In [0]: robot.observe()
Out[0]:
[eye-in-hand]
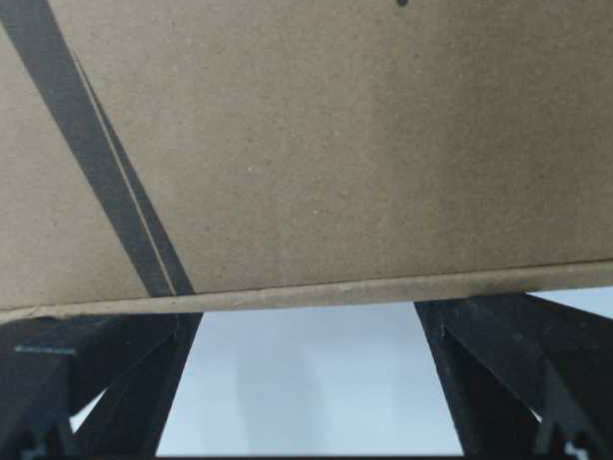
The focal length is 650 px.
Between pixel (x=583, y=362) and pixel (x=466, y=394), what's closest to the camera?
pixel (x=583, y=362)
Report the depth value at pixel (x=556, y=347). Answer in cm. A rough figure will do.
9
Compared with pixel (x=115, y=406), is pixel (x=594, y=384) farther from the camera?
No.
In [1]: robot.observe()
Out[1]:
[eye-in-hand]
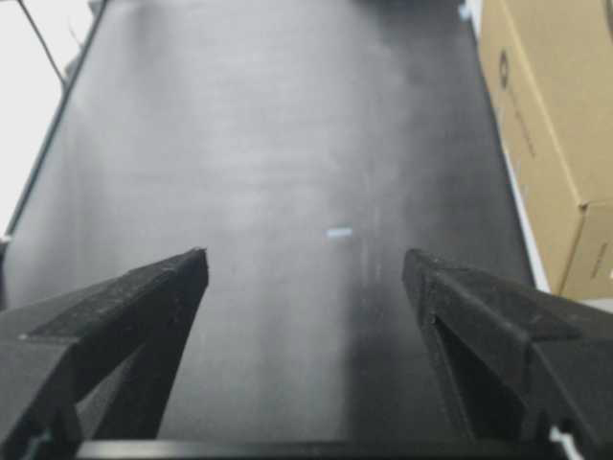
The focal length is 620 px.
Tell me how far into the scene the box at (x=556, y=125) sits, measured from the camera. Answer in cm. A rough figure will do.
31
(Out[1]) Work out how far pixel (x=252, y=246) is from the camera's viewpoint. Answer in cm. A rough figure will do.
46
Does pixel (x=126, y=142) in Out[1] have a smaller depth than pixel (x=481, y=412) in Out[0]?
No.
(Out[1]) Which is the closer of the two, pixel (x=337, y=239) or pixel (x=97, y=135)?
pixel (x=337, y=239)
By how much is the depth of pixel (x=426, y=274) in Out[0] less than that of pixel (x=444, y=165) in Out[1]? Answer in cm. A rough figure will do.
37
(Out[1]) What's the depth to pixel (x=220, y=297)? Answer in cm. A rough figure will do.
44
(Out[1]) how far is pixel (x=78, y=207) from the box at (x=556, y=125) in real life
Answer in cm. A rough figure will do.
37
